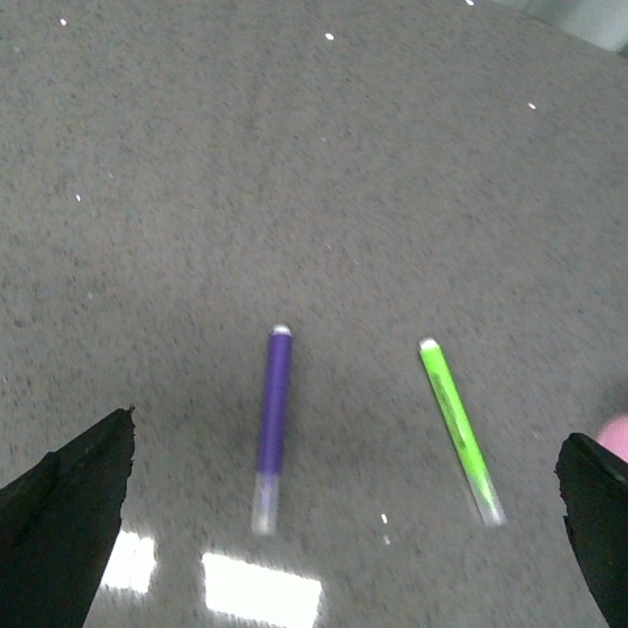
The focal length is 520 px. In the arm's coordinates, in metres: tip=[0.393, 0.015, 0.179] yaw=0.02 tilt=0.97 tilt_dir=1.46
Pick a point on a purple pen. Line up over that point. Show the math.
Purple pen: pixel (266, 497)
Where the gripper would land: (225, 520)
Offset right in the image ≈ 0.024 m
Offset up in the image ≈ 0.015 m
Image right, in the arm's axes = (cos(yaw), sin(yaw)) = (cos(0.02), sin(0.02)) = (1.000, 0.020)
Image up, in the arm's axes = (-sin(yaw), cos(yaw)) = (-0.020, 1.000)
Move = offset right · image right + offset up · image up = 0.024 · (1.000, 0.020) + 0.015 · (-0.020, 1.000) = (0.024, 0.015) m
Target = tip + move = (0.393, 0.015) + (0.024, 0.015) = (0.417, 0.030) m
Distance to move = √(0.024² + 0.015²) = 0.028 m
Lined up already (within 0.02 m)? 0.028 ≥ 0.02, so no
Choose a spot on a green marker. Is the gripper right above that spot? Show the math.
Green marker: pixel (437, 369)
Where the gripper would land: (225, 520)
Offset right in the image ≈ 0.140 m
Offset up in the image ≈ 0.104 m
Image right, in the arm's axes = (cos(yaw), sin(yaw)) = (cos(0.02), sin(0.02)) = (1.000, 0.020)
Image up, in the arm's axes = (-sin(yaw), cos(yaw)) = (-0.020, 1.000)
Move = offset right · image right + offset up · image up = 0.140 · (1.000, 0.020) + 0.104 · (-0.020, 1.000) = (0.138, 0.107) m
Target = tip + move = (0.393, 0.015) + (0.138, 0.107) = (0.531, 0.122) m
Distance to move = √(0.138² + 0.107²) = 0.175 m
Lined up (within 0.02 m)? 0.175 ≥ 0.02, so no
